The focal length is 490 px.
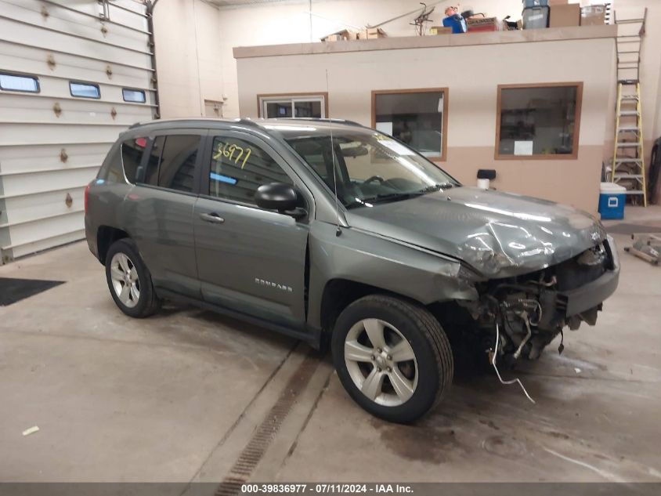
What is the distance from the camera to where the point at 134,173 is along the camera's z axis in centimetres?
423

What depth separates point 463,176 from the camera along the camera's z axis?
336 inches

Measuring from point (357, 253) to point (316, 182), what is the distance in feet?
1.88

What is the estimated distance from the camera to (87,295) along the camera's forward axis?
524cm

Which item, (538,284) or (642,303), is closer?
(538,284)

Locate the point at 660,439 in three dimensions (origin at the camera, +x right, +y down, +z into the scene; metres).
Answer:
(1.80, 1.04, 2.69)

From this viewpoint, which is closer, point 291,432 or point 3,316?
point 291,432

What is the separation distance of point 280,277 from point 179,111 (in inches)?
368

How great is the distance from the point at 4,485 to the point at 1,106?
238 inches

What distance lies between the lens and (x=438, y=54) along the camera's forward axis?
26.9 ft

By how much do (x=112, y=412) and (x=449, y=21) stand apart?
8073 mm

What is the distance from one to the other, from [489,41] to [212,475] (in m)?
7.76

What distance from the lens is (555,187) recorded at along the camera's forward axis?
27.1 feet

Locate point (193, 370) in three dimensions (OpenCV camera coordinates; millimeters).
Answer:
(-985, 880, 3555)

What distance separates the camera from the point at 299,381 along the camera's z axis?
11.1 ft

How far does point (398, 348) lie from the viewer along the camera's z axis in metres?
2.70

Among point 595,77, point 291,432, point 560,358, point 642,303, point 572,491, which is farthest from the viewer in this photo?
point 595,77

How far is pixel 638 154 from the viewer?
35.8ft

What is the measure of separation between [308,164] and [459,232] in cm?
108

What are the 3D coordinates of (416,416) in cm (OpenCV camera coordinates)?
(47, 93, 271)

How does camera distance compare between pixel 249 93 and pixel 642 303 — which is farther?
pixel 249 93

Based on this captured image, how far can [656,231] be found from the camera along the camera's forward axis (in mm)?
8137

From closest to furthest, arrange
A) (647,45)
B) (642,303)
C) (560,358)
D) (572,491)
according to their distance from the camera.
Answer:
1. (572,491)
2. (560,358)
3. (642,303)
4. (647,45)
